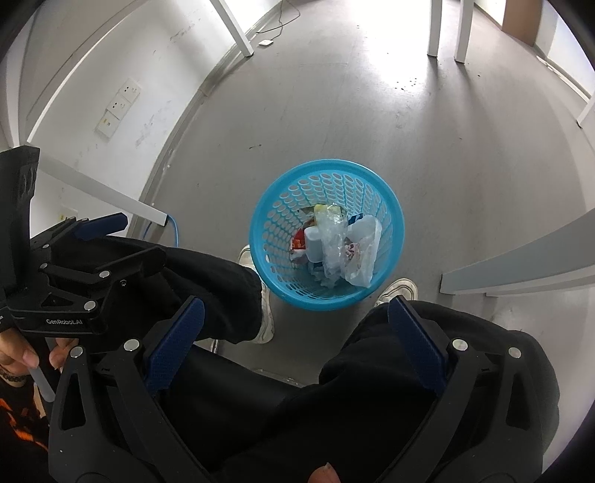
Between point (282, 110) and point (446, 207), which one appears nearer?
point (446, 207)

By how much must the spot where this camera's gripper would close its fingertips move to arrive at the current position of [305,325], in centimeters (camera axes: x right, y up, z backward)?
(2.3, -19.5, -42.8)

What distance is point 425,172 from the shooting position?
0.572 metres

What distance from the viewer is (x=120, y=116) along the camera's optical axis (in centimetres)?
57.9

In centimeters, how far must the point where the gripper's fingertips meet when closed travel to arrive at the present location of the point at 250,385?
14.2

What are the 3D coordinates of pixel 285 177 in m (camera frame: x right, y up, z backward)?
(-0.019, 0.106, -0.411)

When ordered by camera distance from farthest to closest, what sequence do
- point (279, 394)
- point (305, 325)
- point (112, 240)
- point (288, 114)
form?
1. point (288, 114)
2. point (305, 325)
3. point (112, 240)
4. point (279, 394)

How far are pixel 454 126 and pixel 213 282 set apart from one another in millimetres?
847

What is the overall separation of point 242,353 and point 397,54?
1336 millimetres

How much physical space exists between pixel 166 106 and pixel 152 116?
0.090 metres

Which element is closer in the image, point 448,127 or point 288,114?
point 448,127

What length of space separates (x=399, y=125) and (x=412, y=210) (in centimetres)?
30.6

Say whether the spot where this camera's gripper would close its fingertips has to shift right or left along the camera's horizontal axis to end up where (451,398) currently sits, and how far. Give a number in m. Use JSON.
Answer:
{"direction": "right", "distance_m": 0.044}

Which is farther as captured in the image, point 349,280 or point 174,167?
point 174,167

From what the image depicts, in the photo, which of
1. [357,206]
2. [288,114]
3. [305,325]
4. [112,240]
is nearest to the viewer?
[112,240]

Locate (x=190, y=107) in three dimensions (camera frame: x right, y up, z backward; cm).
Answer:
(-51.2, 61.8, -89.6)

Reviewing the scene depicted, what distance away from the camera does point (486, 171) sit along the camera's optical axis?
0.513 meters

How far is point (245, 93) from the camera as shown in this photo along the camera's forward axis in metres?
0.875

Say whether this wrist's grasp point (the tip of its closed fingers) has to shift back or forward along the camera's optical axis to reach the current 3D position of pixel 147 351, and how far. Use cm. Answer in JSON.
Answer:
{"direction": "back", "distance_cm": 6.6}

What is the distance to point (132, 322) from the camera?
0.178m

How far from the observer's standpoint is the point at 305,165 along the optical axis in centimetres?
40.0

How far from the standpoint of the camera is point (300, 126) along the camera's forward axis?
0.731m

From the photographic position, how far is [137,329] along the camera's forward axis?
0.598ft

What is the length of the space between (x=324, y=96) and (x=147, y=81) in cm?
73.5

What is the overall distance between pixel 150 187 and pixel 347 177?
83.9 cm

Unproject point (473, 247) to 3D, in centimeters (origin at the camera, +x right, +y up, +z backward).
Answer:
(47.9, -3.2, -48.3)

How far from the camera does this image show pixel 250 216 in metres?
0.685
